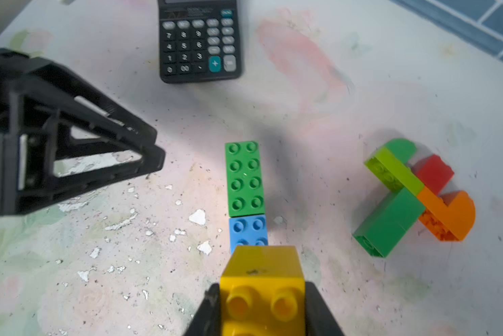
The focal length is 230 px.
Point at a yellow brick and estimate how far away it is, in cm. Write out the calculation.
Location: (261, 280)
Endpoints: (220, 301), (304, 301)
Apparent span = 304 - 220 = 84 px
Real span: about 3.0 cm
Distance = focal length * real span / apparent span = 230 * 3.0 / 84 = 8.2 cm
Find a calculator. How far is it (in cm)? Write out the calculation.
Location: (200, 51)
Endpoints: (159, 31), (238, 27)
Apparent span = sqrt((238 - 159)^2 + (31 - 27)^2) = 79 px
Real span: about 12.1 cm
Distance = focal length * real span / apparent span = 230 * 12.1 / 79 = 35.2 cm
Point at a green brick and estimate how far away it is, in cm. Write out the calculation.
Location: (243, 156)
Endpoints: (241, 142), (247, 215)
Apparent span = sqrt((247 - 241)^2 + (215 - 142)^2) = 73 px
Real span: about 6.4 cm
Distance = focal length * real span / apparent span = 230 * 6.4 / 73 = 20.2 cm
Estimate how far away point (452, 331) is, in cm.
26.4
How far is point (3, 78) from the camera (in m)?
0.107
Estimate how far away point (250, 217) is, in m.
0.198
